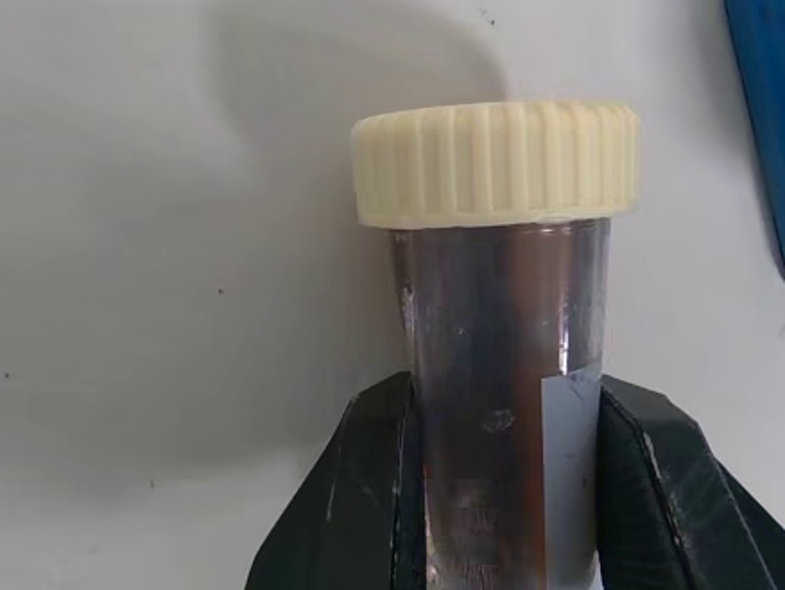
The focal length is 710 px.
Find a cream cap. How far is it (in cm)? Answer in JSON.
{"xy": [490, 164], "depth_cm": 7.3}
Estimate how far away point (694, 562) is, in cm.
6.3
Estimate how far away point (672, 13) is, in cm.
11.0
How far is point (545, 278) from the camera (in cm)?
7.8
